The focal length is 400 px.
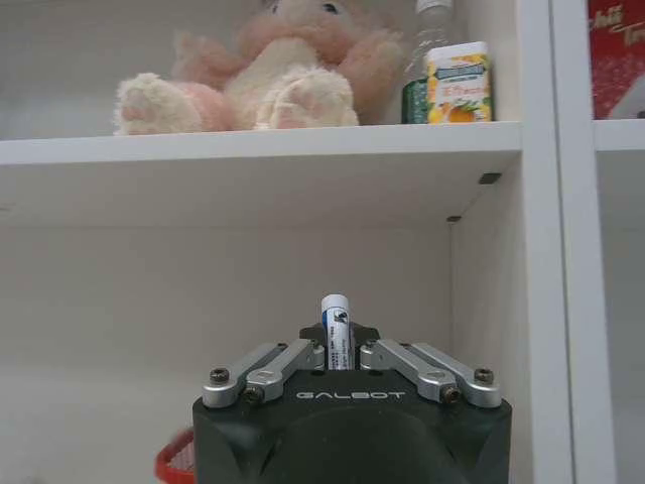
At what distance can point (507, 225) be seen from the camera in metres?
0.245

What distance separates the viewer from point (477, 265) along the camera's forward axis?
0.323m

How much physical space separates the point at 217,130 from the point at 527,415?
0.964 ft

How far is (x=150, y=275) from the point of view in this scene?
19.74 inches

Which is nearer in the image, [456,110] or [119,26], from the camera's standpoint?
[456,110]

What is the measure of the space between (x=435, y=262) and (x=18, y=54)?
668 millimetres

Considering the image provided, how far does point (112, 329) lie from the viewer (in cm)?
50.0

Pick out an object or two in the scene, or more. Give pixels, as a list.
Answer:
- blue-and-white pen [334,321]

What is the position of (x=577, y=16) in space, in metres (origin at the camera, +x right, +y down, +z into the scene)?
(0.150, -0.131, 0.225)

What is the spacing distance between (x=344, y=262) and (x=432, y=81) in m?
0.236

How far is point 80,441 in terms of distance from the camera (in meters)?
0.485

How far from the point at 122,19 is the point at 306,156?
0.502m

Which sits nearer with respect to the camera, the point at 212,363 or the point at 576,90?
the point at 576,90

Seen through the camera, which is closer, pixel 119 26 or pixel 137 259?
pixel 137 259

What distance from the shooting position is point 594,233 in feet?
0.683

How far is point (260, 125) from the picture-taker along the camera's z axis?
281mm

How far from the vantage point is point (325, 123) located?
0.873ft

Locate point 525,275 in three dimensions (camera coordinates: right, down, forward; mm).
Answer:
(113, 17, 213)
